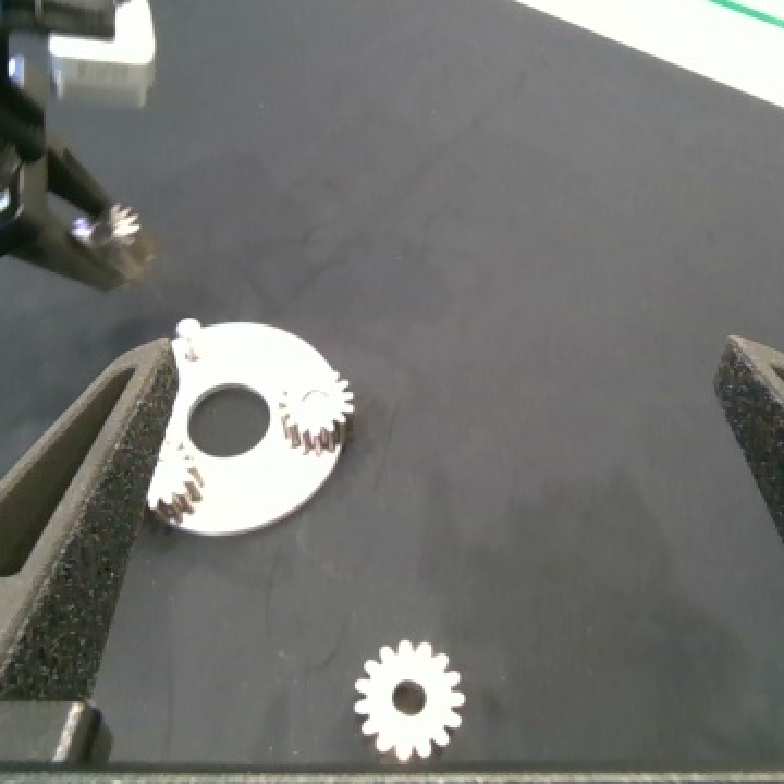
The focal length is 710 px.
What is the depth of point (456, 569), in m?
0.386
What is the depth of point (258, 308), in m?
0.471
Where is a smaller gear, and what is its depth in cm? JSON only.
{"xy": [177, 482], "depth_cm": 37.8}
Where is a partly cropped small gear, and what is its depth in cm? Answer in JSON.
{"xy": [408, 704], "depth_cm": 34.4}
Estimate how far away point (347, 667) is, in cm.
36.0
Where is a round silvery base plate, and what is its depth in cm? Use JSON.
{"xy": [253, 358], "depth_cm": 43.8}
